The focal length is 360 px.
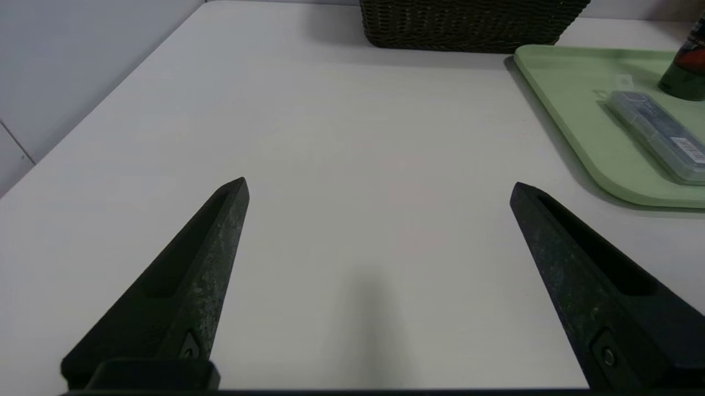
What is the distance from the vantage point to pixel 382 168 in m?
0.277

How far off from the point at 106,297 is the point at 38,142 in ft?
0.595

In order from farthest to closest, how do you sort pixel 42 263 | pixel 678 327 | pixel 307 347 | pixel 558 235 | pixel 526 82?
1. pixel 526 82
2. pixel 42 263
3. pixel 307 347
4. pixel 558 235
5. pixel 678 327

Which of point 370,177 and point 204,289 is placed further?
point 370,177

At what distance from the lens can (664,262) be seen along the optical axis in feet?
0.723

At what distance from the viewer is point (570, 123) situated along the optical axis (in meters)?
0.327

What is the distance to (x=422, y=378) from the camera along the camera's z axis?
16.8cm

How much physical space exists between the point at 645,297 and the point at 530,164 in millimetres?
233

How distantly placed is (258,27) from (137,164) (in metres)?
0.297

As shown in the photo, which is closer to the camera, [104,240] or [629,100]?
[104,240]

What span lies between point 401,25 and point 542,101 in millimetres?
179

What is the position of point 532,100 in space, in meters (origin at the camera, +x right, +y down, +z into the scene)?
(0.184, -0.101, 0.359)

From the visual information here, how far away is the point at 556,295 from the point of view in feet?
0.318

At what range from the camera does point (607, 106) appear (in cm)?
35.2

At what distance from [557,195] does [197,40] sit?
0.442 metres

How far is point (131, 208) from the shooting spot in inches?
9.47

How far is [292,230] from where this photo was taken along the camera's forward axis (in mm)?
231

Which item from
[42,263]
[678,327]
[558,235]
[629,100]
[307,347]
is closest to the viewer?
[678,327]

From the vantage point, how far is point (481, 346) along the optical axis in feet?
0.589

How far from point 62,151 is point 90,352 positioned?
29.7 cm

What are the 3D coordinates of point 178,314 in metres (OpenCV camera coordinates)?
(-0.034, 0.022, 0.069)

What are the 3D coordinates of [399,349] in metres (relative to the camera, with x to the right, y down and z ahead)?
(0.024, 0.075, 0.178)

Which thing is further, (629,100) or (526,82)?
(526,82)
